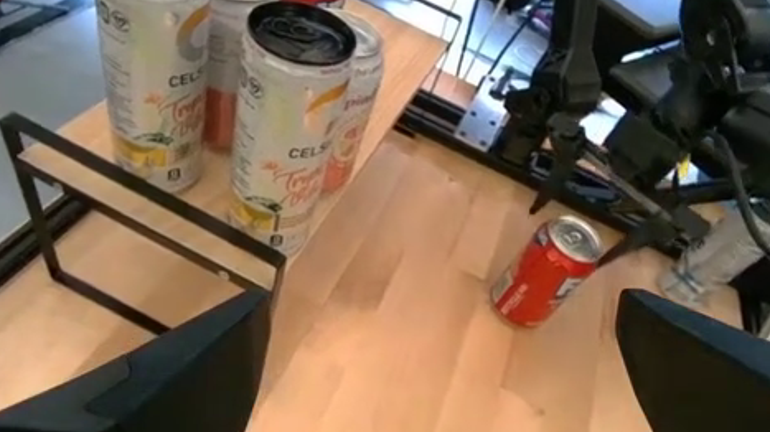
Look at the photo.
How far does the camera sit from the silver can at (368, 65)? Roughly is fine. about 33 centimetres
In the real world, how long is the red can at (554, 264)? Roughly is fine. about 13 centimetres
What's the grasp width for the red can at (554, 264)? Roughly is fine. about 6 centimetres
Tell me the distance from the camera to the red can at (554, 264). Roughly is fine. about 49 centimetres
